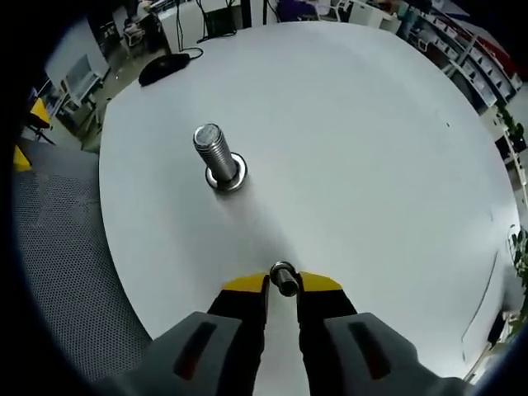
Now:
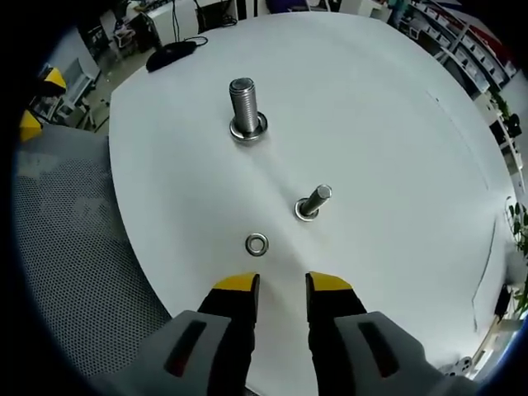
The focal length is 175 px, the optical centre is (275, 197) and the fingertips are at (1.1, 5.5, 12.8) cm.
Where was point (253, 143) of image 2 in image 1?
[234, 192]
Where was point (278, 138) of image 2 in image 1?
[263, 177]
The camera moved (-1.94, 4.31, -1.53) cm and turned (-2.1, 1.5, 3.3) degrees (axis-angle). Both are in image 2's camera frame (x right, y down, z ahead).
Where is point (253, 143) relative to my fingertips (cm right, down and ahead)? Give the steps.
Same point in image 1: (234, 192)
Lens distortion: small
Corrected for the turn = (234, 192) rotated by (2.1, -1.5, -3.3) degrees = (229, 188)
Disparity in y = 188 - 143 = 45 px
Pixels from centre = 188 - 197 = -9 px
Depth = (focal length * move down - pixels from centre * move ahead) / disparity = (175 * 4.31 - (-9) * (-1.53)) / 45 = (754.25 - 13.77) / 45 = 740.48 / 45 = 16.5 cm
Right of the camera = (x - centre x) * depth / focal length = (253 - 275) * 16.5 / 175 = -2.1 cm
Down from the camera = (y - centre y) * depth / focal length = (143 - 197) * 16.5 / 175 = -5.1 cm
From the fingertips = (right, down, depth) - fingertips = (-2.1, -5.1, 16.5) - (1.1, 5.5, 12.8) = (-3.2, -10.6, 3.7) cm
Between the fingers? no
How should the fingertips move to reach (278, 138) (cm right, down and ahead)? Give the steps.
Same point in image 1: (263, 177)
Lens distortion: too large to triangulate
Estimated depth ~ 16.6 cm
Right of the camera ~ 0.3 cm
Down from the camera ~ -5.9 cm
From the fingertips = (right, down, depth) - fingertips = (0.3, -5.9, 16.6) - (1.1, 5.5, 12.8) = (-0.8, -11.4, 3.8) cm
Between the fingers? no
